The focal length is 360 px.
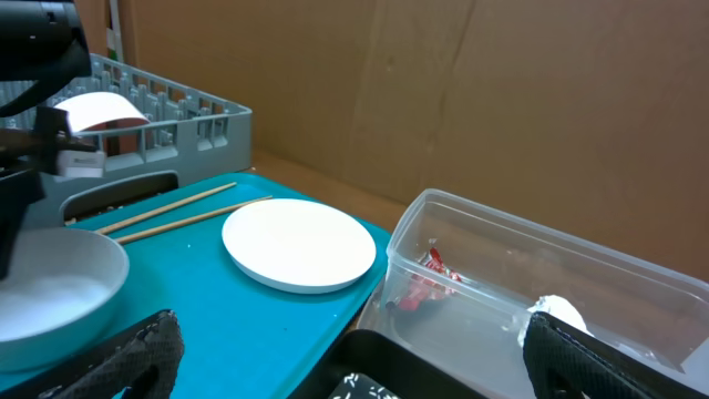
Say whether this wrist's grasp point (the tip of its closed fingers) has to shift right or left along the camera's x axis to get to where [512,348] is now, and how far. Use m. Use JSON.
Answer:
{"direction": "right", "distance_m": 0.125}

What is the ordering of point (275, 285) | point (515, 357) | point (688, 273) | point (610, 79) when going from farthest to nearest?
point (688, 273), point (610, 79), point (275, 285), point (515, 357)

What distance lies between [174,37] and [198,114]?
24.7 centimetres

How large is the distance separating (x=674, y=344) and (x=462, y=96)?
1.307ft

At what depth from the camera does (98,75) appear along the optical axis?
76.7cm

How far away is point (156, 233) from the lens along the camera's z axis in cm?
41.6

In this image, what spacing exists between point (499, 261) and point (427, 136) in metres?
0.247

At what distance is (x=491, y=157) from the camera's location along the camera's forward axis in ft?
1.857

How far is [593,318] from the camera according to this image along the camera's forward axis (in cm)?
41.7

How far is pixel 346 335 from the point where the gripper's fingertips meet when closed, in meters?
0.211

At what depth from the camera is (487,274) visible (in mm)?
450

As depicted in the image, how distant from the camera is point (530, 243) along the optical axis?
41.9cm

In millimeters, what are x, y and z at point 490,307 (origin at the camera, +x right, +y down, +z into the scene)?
(105, 83, 269)

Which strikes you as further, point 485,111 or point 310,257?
point 485,111

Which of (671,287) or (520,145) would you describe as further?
(520,145)

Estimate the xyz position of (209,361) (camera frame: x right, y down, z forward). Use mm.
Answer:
(-113, 131, 285)

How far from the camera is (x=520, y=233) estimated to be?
0.418m

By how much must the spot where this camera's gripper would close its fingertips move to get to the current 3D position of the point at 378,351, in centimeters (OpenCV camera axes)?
(2.2, 9.1, 19.9)

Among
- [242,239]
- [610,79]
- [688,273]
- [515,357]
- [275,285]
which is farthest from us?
[688,273]

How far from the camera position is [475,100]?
54.9 centimetres

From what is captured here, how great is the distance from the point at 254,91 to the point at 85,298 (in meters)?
0.519

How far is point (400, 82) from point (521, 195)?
26.5 cm

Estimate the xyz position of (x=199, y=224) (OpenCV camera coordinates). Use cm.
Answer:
(-19.1, 3.4, 45.3)

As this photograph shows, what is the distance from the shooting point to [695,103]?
0.440 m

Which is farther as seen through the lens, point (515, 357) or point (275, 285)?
point (275, 285)

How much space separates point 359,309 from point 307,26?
0.500m

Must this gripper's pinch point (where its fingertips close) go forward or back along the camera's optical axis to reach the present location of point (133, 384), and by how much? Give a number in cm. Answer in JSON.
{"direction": "back", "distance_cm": 1.7}
